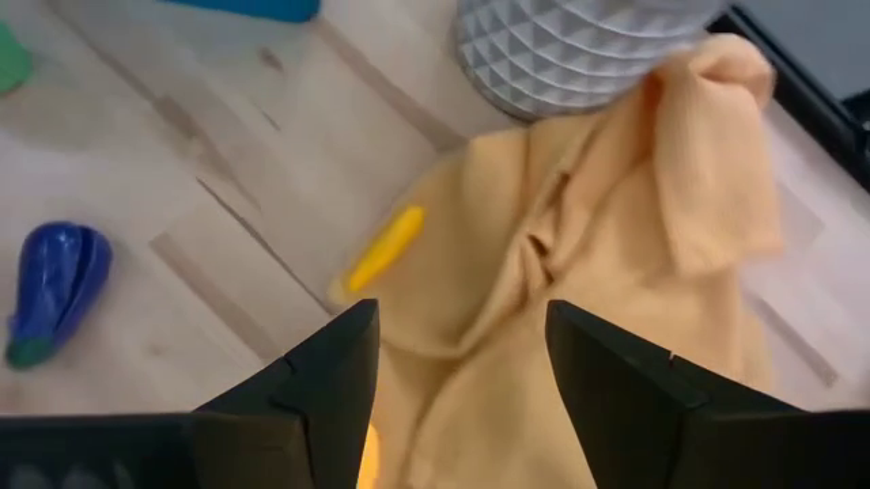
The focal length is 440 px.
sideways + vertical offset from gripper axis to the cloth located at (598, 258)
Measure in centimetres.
right by 8.5cm / down by 4.1cm
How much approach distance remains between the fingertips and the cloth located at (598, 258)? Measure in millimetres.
141mm
